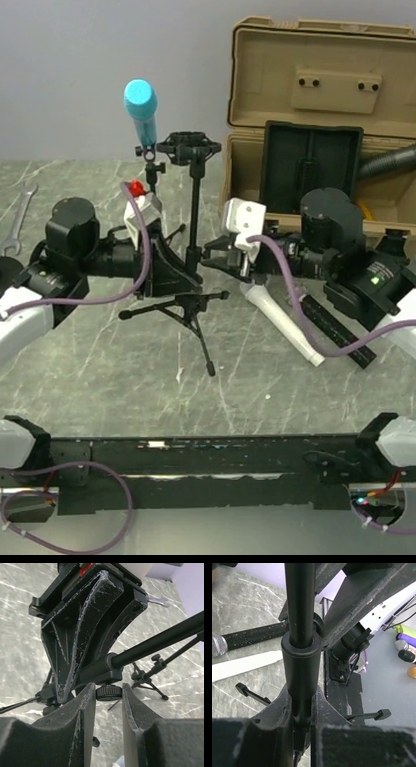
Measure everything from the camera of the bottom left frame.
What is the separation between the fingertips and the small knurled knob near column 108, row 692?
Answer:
About 0.8 cm from the small knurled knob near column 108, row 692.
